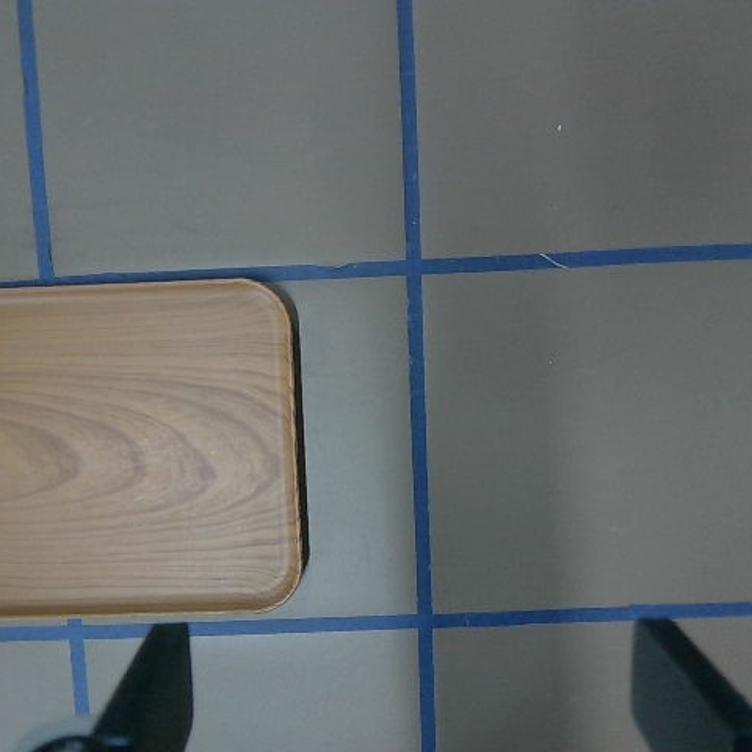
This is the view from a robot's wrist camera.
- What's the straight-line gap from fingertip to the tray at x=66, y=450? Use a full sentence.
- Measured from the fingertips, the tray at x=66, y=450 is 0.391 meters away.
